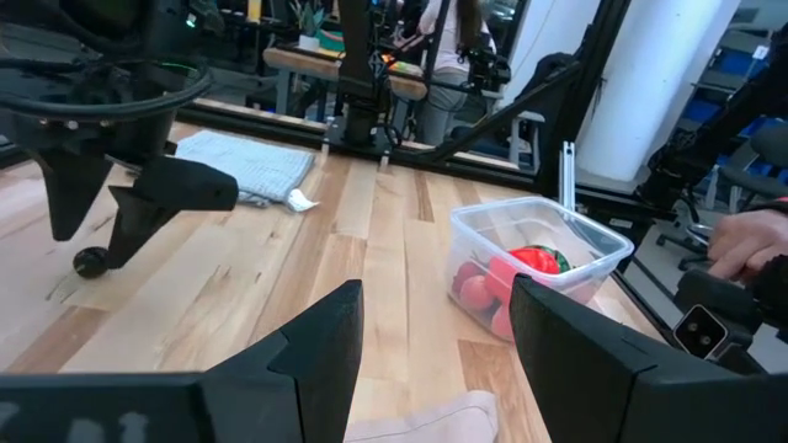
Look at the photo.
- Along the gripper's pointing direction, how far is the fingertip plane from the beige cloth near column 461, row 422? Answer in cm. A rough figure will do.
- about 11 centimetres
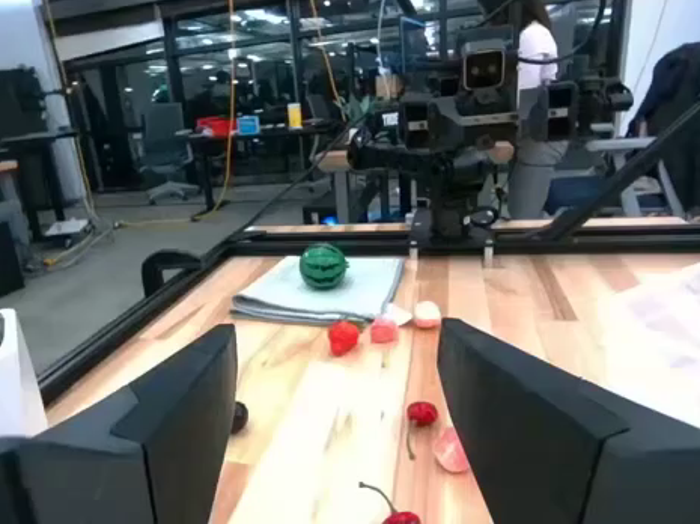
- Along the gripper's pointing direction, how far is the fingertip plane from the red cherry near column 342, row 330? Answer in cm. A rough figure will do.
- about 35 centimetres
